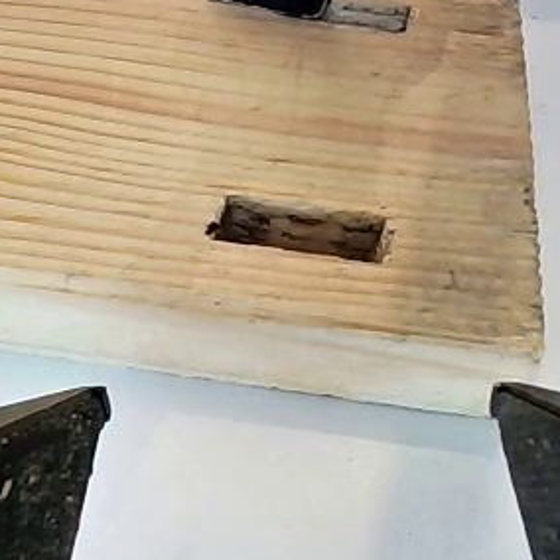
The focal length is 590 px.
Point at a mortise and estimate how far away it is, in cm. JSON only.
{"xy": [346, 235], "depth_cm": 13.8}
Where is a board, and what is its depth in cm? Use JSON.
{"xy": [56, 152], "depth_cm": 14.5}
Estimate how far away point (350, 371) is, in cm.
12.9
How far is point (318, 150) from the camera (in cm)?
14.9
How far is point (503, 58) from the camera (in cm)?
17.2
